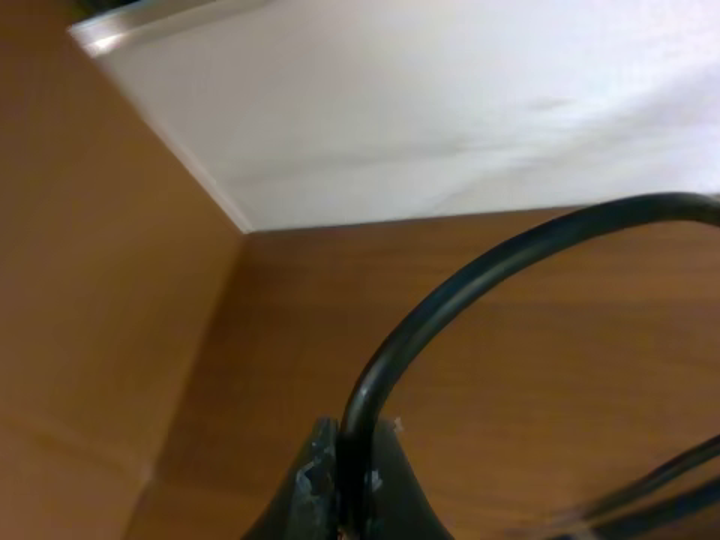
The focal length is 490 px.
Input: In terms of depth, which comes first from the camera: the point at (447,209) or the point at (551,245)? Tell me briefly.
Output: The point at (551,245) is in front.
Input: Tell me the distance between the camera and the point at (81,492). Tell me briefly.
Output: Roughly 57.7 cm from the viewpoint.
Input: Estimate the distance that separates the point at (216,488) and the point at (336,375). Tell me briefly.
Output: It's about 20.7 cm.
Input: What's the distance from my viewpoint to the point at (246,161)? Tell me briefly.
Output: Roughly 74.4 cm.
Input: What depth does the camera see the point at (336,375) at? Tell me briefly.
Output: 64.9 cm or so.
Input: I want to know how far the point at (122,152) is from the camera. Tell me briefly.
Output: Roughly 65.7 cm.
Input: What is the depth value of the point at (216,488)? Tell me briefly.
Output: Somewhere near 61.7 cm.
